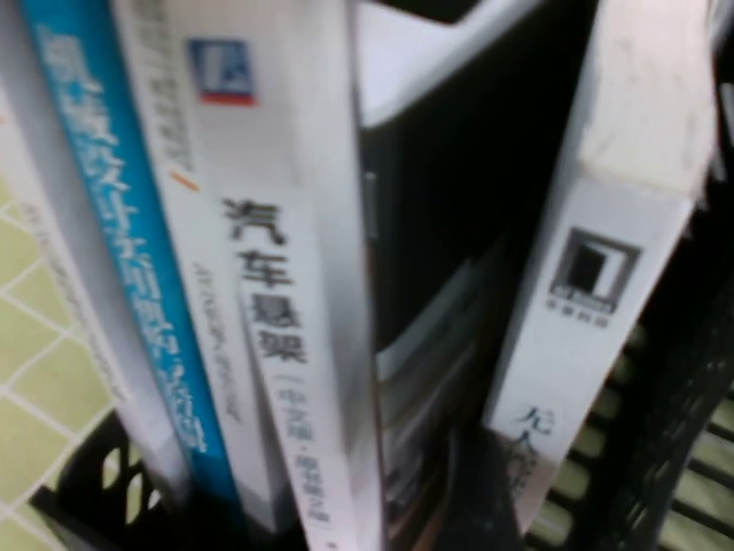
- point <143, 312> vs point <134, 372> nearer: point <143, 312>
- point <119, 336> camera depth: 174 millimetres
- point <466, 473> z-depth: 95 millimetres
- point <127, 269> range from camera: 148 millimetres
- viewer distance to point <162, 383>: 186 millimetres
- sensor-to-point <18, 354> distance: 343 millimetres
